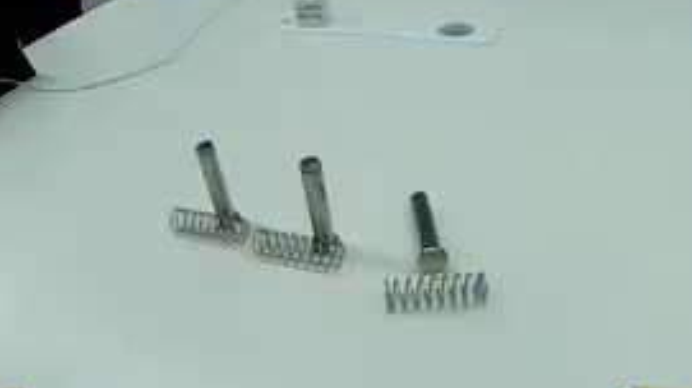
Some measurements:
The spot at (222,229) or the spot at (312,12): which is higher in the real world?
the spot at (312,12)
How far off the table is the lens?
21.2 centimetres
